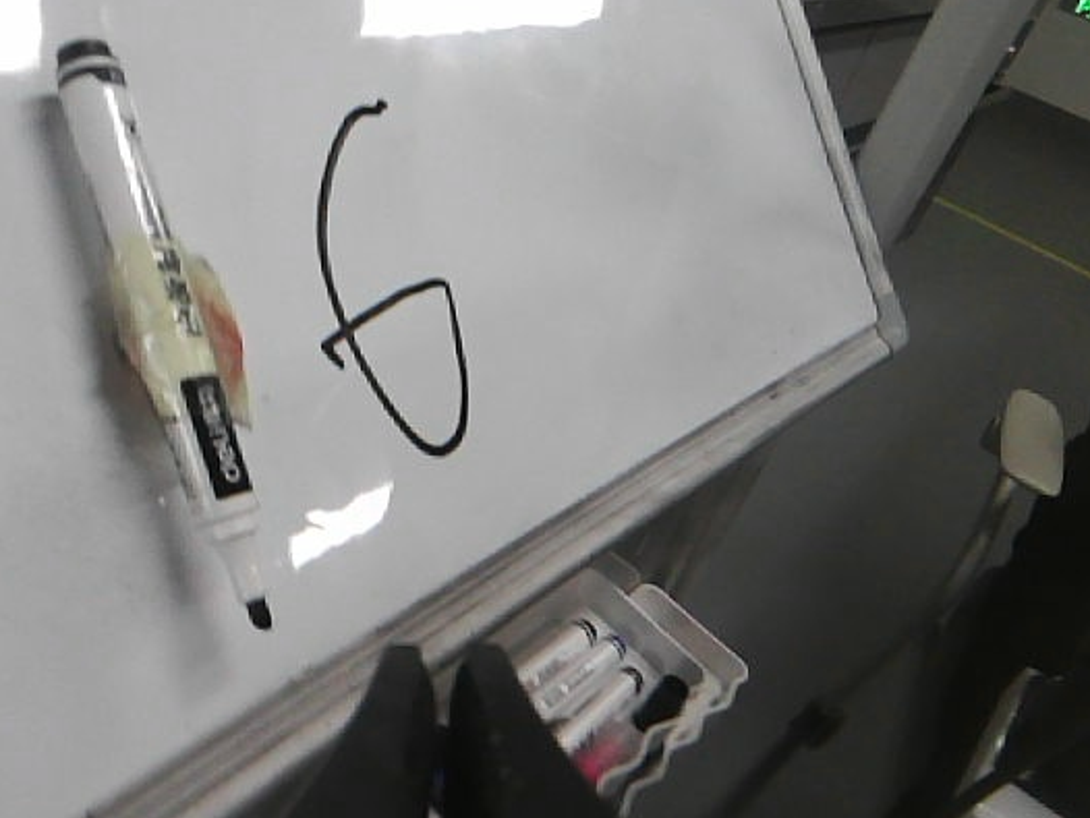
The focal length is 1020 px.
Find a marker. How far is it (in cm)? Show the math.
Location: (162, 330)
Edge pixels: (79, 39), (239, 596)
Span in pixels = √((239 − 79)² + (596 − 39)²) = 580 px
Physical span ≈ 13.6 cm
Depth = focal length × physical span ÷ span in pixels = 1020 × 13.6 ÷ 580 = 23.9 cm
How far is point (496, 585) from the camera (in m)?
0.318
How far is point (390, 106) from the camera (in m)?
0.328
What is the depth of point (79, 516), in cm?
23.6
